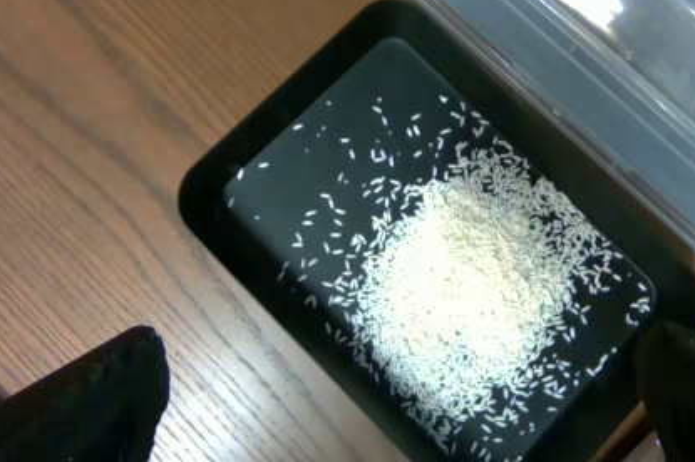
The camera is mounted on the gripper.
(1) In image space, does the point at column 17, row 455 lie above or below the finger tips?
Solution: below
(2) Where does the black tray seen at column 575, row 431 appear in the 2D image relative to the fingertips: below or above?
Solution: below
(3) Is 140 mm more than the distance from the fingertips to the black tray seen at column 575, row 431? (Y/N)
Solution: N
